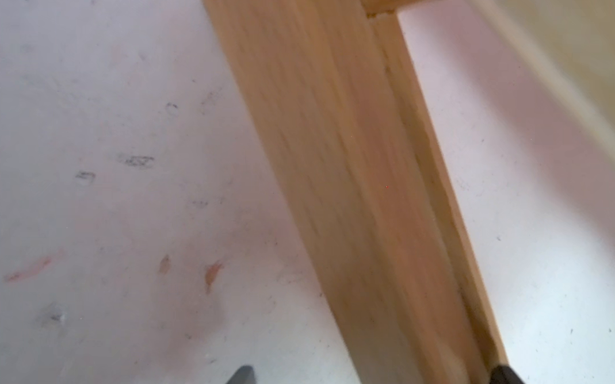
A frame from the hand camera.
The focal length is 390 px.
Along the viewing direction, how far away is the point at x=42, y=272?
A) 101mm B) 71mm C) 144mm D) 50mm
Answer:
A) 101mm
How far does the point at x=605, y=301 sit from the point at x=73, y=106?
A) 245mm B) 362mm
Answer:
A) 245mm
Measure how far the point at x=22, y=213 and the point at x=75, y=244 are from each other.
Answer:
12mm.
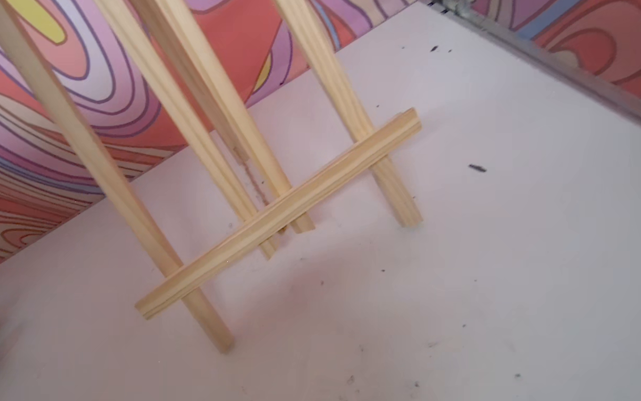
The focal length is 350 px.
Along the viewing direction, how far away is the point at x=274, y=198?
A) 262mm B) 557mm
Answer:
A) 262mm
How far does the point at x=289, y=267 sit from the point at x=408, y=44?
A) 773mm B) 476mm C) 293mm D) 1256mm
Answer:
C) 293mm
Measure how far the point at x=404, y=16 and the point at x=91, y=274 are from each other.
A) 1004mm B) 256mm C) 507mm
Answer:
C) 507mm
